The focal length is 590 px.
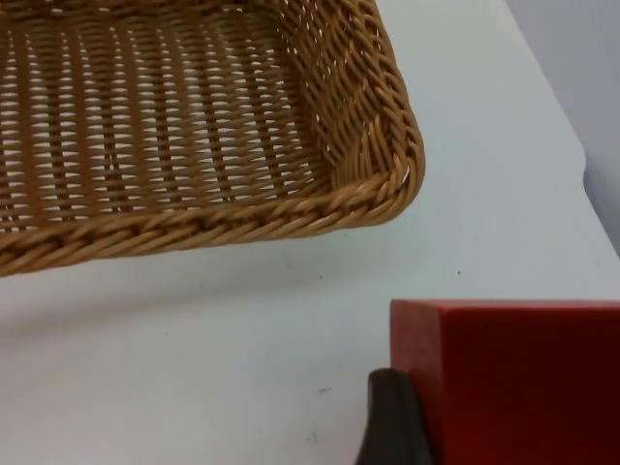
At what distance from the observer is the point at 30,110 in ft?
1.529

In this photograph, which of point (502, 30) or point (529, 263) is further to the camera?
point (502, 30)

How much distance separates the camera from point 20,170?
0.440 m

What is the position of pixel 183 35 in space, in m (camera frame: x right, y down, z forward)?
(-0.112, -0.191, 0.531)

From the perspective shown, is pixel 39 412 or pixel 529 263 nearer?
pixel 39 412

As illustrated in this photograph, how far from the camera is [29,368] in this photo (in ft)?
1.358

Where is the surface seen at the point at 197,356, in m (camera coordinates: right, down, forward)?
(-0.085, 0.081, 0.451)

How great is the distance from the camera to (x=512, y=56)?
2.318 feet

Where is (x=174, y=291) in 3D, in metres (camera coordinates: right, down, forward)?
(-0.106, 0.033, 0.467)

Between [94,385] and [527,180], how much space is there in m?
0.467

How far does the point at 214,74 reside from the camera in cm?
52.2

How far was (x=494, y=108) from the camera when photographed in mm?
660

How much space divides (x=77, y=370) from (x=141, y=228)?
0.171 meters

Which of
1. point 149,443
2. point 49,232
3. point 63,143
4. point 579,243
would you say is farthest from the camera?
point 579,243

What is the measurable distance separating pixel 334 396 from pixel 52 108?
0.319 m

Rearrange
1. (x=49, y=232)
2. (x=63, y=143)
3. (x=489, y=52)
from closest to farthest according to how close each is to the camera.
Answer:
(x=49, y=232) → (x=63, y=143) → (x=489, y=52)

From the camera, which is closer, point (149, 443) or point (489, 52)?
point (149, 443)

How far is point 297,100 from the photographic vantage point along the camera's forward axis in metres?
0.531

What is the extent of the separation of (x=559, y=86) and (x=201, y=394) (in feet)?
1.780

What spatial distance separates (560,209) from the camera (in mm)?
625

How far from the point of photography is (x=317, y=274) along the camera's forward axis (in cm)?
50.9

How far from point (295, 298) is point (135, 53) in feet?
0.824

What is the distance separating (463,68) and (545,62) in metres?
0.115
